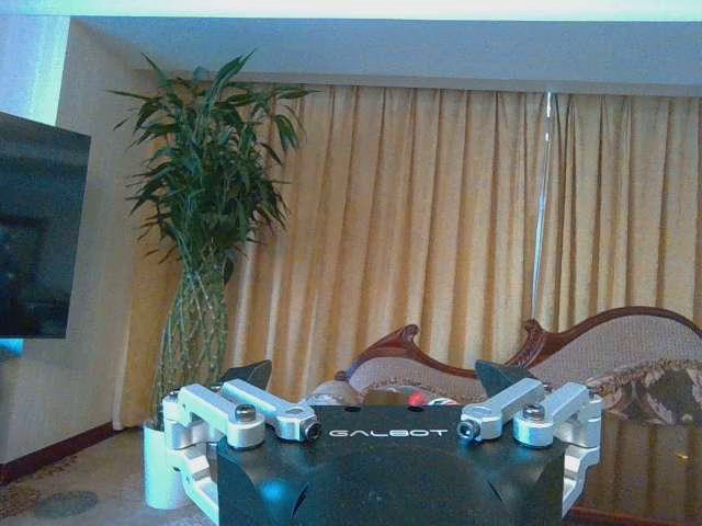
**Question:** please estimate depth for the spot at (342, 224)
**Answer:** 2.66 m

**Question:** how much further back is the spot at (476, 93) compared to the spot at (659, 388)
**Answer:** 0.98 m

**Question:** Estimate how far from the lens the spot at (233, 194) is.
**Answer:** 2.01 m

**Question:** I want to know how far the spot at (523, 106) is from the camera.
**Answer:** 2.59 m

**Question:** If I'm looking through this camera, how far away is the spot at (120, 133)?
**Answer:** 2.51 m

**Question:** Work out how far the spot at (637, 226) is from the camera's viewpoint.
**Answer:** 2.50 m

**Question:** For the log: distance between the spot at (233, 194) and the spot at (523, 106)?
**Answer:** 1.80 m

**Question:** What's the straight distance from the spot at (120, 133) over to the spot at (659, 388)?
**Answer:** 2.97 m

